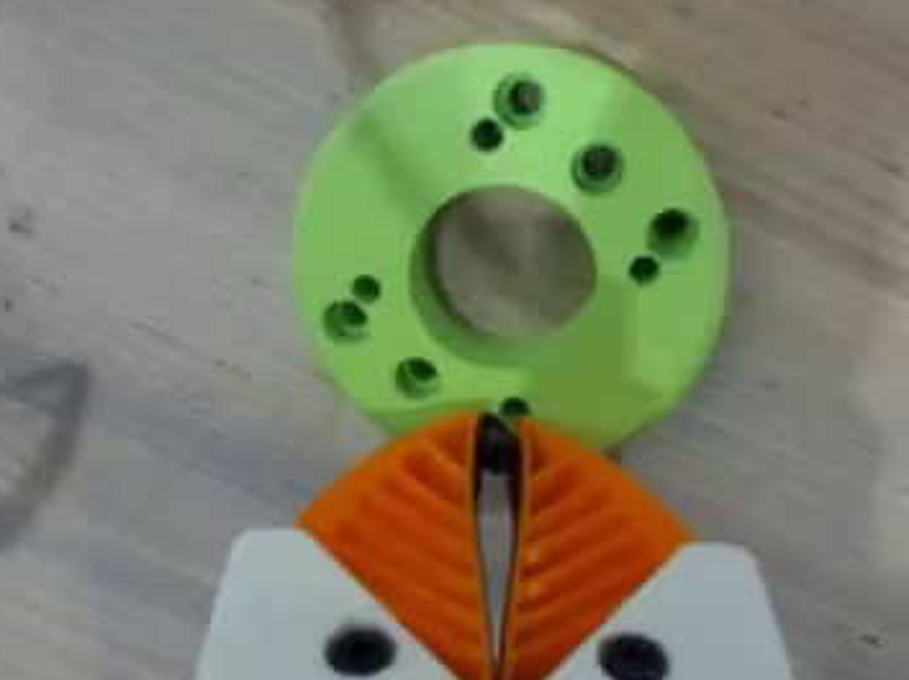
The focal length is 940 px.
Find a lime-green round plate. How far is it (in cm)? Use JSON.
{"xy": [522, 116], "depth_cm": 18.3}
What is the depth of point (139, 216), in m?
0.221
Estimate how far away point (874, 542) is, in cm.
22.5
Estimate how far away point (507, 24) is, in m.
0.192
